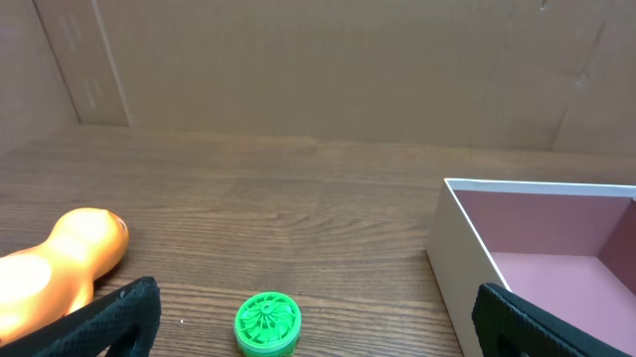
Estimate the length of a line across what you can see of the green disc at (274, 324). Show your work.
True span ≈ 4.9 cm
Edges: (235, 324), (300, 324)
Apparent span = 300 - 235 = 65 px
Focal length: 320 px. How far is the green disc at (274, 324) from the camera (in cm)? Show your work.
Depth = focal length · true span / apparent span = 320 · 4.9 / 65 = 24.1 cm
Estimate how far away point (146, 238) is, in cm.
35.7
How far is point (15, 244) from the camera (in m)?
0.34
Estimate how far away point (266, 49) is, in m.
0.54
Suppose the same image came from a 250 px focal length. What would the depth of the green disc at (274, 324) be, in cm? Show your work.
Depth = focal length · true span / apparent span = 250 · 4.9 / 65 = 18.8 cm
